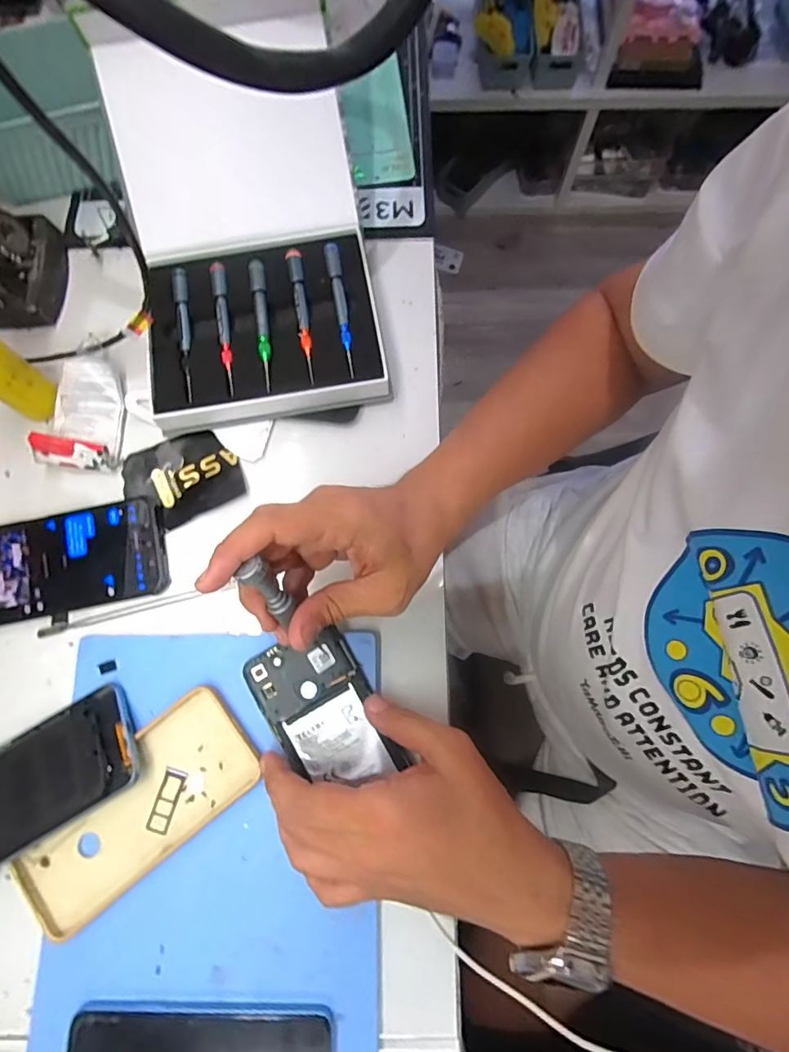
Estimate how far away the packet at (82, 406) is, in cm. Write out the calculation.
Edge pixels: (83, 356), (82, 471)
Actual size: about 9.2 cm
Apparent size = sqrt((83 - 82)^2 + (471 - 356)^2) = 115 px
Focal length: about 500 px
Distance from the camera = focal length * actual size / apparent size = 500 * 9.2 / 115 = 40.0 cm
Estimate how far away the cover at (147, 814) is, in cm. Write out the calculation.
Edge pixels: (27, 902), (241, 726)
Actual size: about 18.9 cm
Apparent size = sqrt((241 - 27)^2 + (902 - 726)^2) = 277 px
Distance from the camera = focal length * actual size / apparent size = 500 * 18.9 / 277 = 34.1 cm
